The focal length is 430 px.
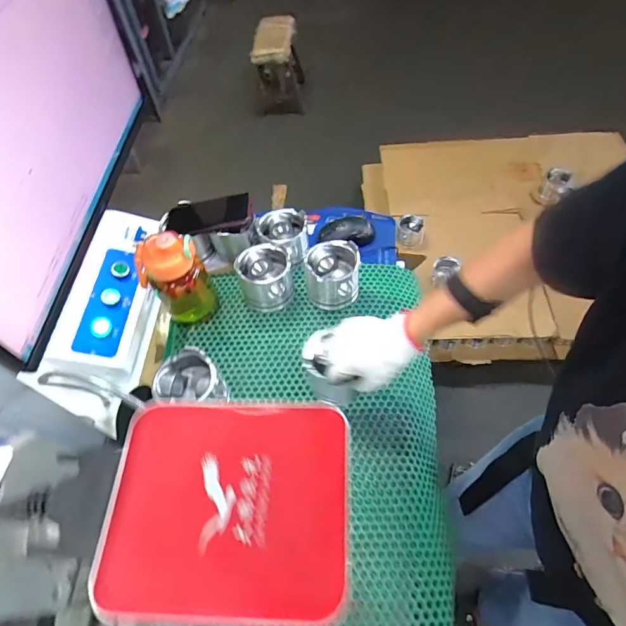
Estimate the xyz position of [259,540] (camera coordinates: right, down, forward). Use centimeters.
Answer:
(-2.5, 10.8, 20.4)

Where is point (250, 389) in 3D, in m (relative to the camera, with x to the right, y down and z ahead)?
(-0.099, 0.122, 0.685)

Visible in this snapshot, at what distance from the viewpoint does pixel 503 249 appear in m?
1.804

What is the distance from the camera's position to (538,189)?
5.715ft

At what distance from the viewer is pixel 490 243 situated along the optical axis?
1780mm

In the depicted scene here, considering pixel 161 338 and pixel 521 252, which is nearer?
pixel 161 338

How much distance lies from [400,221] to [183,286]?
1099 millimetres

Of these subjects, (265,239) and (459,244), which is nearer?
(265,239)

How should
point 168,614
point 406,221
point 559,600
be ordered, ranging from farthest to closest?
point 406,221 > point 559,600 > point 168,614

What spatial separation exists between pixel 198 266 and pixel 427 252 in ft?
3.773

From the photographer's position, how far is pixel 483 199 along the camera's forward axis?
1.750 metres

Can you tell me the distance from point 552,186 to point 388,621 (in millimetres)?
1737

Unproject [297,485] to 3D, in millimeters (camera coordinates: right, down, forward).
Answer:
(-8, 87, 217)

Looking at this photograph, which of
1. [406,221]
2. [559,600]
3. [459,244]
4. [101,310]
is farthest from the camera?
[459,244]

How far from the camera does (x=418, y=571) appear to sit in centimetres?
53.7

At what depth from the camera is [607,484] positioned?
261 millimetres

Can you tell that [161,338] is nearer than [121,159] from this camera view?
No

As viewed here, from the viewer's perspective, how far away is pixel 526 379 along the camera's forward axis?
4.904 feet

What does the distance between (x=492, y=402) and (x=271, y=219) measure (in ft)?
3.466

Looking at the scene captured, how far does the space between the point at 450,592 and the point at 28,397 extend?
0.549 metres

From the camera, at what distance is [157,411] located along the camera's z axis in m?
0.235

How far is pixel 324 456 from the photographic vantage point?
0.223 metres

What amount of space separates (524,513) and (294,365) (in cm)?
38.3
